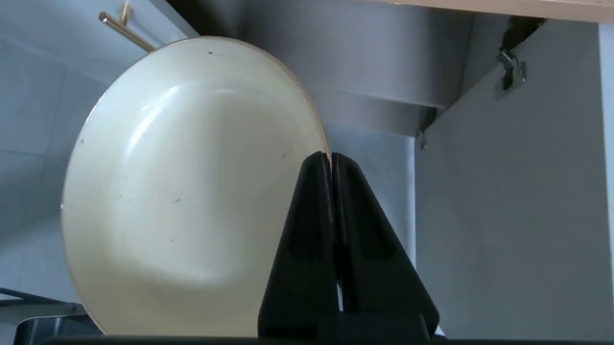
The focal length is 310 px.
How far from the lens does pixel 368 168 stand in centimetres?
87.0

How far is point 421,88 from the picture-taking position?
1.849 feet

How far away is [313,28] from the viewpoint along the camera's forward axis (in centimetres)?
60.2

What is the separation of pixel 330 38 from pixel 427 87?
7.88 inches

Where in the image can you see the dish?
[192,182]

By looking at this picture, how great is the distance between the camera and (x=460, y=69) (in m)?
0.555

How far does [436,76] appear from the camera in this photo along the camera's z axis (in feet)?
1.839

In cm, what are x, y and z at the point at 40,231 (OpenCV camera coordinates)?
(-61.0, 13.7, 72.2)

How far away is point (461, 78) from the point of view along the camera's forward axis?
55.7 centimetres

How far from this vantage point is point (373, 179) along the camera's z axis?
87.1 centimetres

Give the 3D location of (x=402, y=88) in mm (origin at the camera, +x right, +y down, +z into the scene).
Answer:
(173, -151, 571)

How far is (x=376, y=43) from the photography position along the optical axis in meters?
0.580
